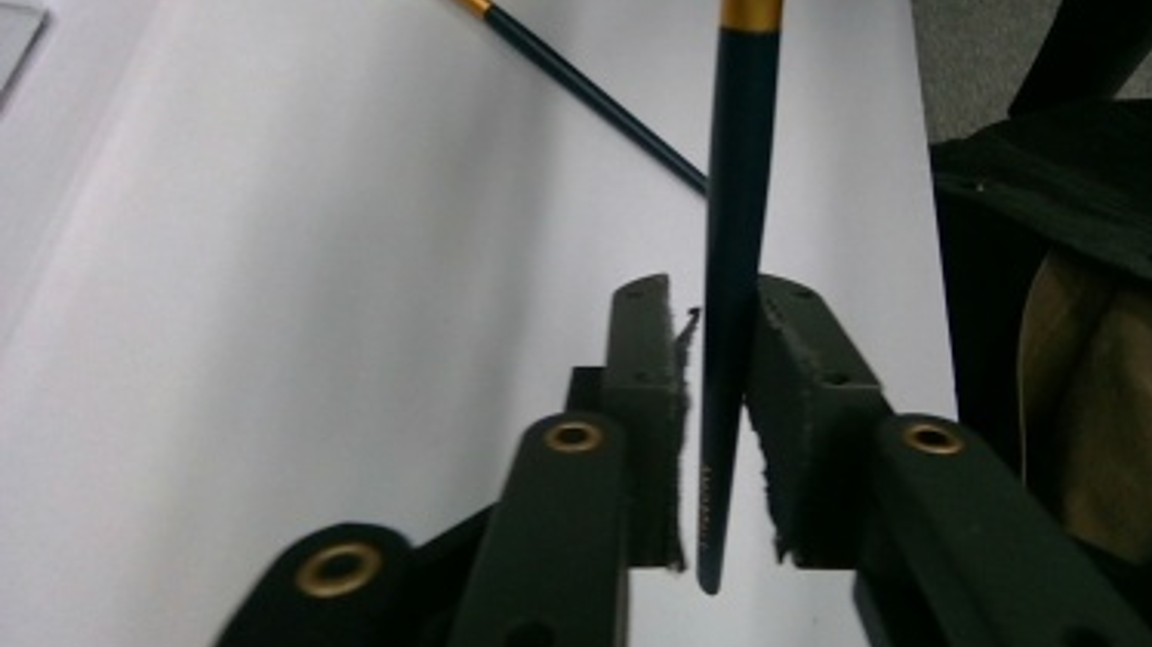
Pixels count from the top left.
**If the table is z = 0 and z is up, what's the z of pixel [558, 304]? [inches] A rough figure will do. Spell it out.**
zero inches

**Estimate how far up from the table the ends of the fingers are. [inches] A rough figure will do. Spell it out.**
three inches

